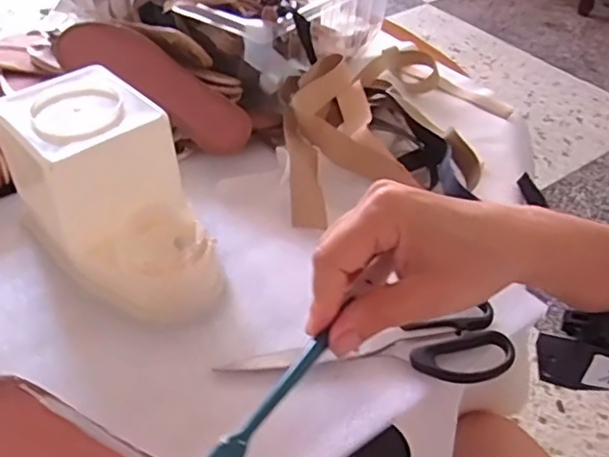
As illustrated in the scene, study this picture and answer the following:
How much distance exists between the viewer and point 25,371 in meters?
0.40

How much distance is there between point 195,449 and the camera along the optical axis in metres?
0.36

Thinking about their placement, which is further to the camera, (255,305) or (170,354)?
(255,305)

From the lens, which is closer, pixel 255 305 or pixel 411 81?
pixel 255 305

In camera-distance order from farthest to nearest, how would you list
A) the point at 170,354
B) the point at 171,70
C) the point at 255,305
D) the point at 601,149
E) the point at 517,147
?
the point at 601,149, the point at 517,147, the point at 171,70, the point at 255,305, the point at 170,354

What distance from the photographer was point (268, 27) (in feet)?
1.87

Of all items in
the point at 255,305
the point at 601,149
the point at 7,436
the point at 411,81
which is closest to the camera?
the point at 7,436

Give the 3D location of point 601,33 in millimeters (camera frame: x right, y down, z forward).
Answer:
(1093, -718, 2245)

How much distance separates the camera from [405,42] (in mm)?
791

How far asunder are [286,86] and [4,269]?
0.31 m

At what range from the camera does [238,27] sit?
0.57 m

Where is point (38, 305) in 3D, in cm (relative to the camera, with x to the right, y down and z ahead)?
(-19.5, 5.7, 44.8)

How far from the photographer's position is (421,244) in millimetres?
302

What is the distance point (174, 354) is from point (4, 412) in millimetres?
150

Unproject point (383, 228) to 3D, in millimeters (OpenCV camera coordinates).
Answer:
(39, 0, 300)

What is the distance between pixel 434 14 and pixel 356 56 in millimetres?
1661

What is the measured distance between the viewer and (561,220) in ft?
1.05

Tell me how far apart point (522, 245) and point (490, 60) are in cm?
186.9

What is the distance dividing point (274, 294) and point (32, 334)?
0.573 feet

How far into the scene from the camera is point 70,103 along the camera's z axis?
1.493ft

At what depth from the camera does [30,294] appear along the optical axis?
1.493 ft

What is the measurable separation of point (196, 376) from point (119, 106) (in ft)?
0.69

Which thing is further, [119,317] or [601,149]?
[601,149]
